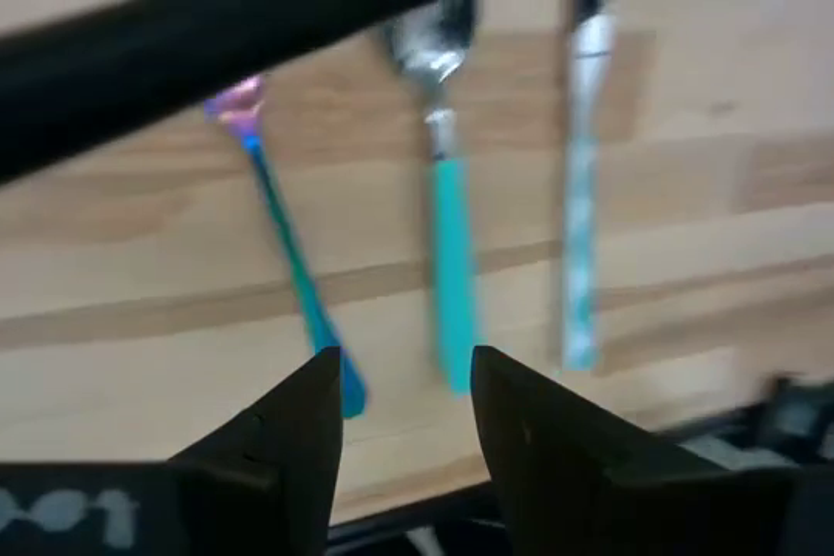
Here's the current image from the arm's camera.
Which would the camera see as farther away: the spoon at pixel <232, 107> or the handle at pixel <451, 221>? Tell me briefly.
It's the handle.

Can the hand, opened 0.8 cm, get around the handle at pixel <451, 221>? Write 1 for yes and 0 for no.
0

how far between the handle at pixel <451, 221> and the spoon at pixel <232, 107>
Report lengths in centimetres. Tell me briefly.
I get 10.1 cm.

